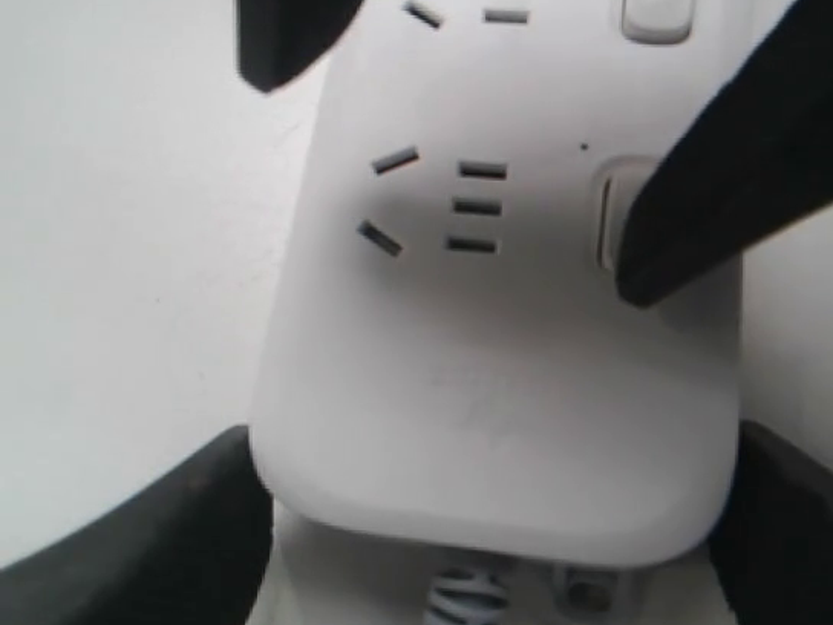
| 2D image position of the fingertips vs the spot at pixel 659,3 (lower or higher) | lower |
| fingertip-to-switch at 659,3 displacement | 1.1 inches right, then 2.9 inches up, then 1.5 inches forward |
